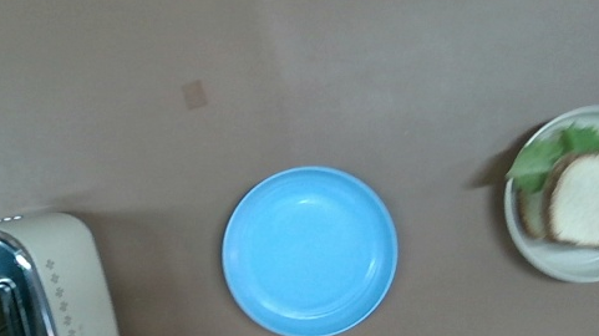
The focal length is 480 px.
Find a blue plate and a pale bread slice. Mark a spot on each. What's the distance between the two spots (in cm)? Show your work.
Blue plate: pixel (311, 245), depth ≈ 56.8 cm
Pale bread slice: pixel (590, 186), depth ≈ 53.7 cm
Difference in the image plane ≈ 31.7 cm
Depth difference = 56.8 - 53.7 = 3.1 cm
Straight-line distance = sqrt(difference in the image plane^2 + depth difference^2) = sqrt(31.7^2 + 3.1^2) = 31.9 cm
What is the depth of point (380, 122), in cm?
56.3
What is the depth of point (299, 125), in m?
0.562
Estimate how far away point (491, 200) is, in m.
0.573
